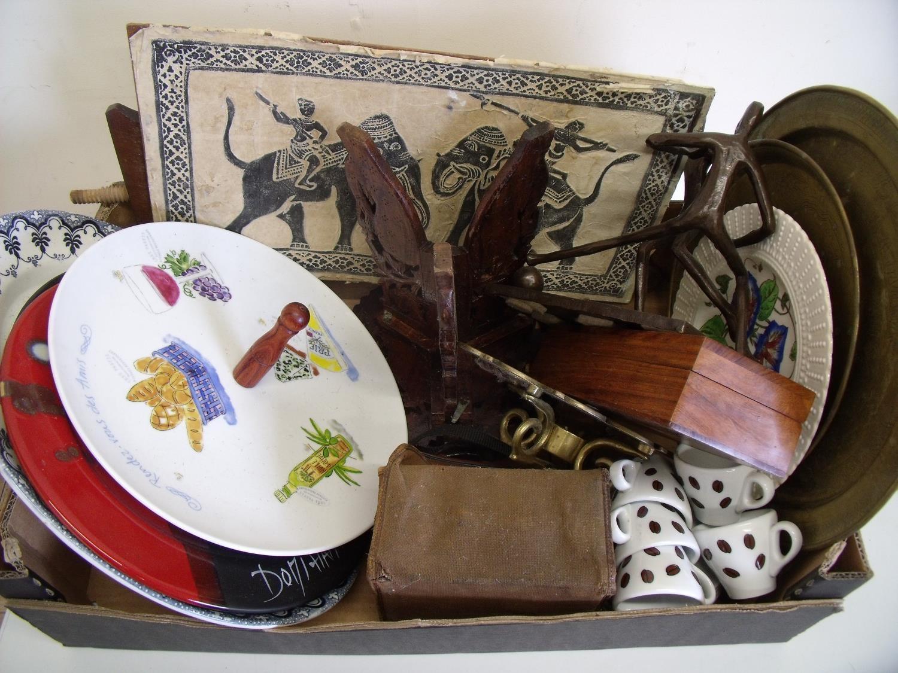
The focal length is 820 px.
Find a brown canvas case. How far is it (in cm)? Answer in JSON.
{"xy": [490, 540], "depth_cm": 59.2}
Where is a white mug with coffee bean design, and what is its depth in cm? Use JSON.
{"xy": [748, 552], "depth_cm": 63.1}
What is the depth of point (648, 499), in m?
0.642
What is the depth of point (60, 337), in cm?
57.3
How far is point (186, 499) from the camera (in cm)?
58.4
